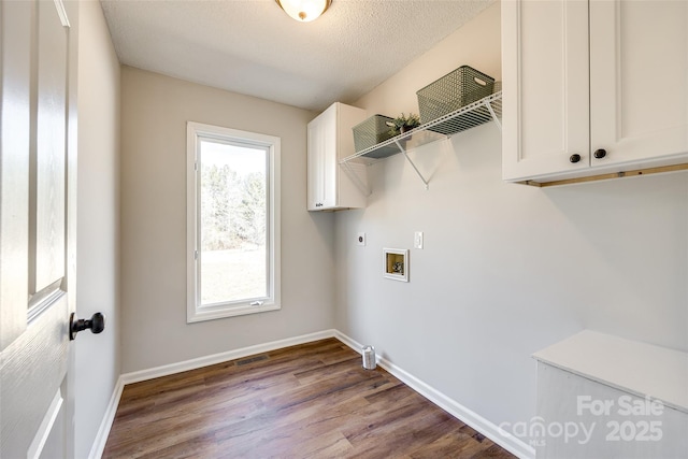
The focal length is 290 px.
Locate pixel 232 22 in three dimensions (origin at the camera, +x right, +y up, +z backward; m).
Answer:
(-0.71, 1.32, -1.86)

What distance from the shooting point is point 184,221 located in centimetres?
260

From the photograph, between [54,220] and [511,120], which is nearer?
[54,220]

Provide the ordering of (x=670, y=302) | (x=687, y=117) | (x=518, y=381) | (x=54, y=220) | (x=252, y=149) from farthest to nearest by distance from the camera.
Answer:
(x=252, y=149) → (x=518, y=381) → (x=670, y=302) → (x=687, y=117) → (x=54, y=220)

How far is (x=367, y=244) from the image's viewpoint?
9.25 ft

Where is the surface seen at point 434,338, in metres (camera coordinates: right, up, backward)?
(0.66, -0.79, -2.12)

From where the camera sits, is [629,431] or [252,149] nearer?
[629,431]

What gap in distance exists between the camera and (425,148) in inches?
86.0

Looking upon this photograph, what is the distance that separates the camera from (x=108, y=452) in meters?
1.65

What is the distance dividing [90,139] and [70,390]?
1.28 m

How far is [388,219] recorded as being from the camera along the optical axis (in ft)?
8.33

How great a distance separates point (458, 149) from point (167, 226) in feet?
7.90

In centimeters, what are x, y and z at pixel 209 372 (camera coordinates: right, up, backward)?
(-118, -125, -255)

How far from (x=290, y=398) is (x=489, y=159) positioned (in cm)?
213

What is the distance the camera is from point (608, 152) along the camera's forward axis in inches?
40.3

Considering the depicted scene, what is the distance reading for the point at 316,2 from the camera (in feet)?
5.40

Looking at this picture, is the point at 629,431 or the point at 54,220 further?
the point at 629,431

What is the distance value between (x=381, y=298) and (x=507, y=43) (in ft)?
6.62

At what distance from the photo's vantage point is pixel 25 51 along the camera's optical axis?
0.50 m

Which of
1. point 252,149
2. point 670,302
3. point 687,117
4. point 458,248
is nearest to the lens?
point 687,117

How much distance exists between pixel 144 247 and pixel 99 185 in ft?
2.92

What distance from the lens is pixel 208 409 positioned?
204cm

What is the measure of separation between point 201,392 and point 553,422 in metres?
2.26
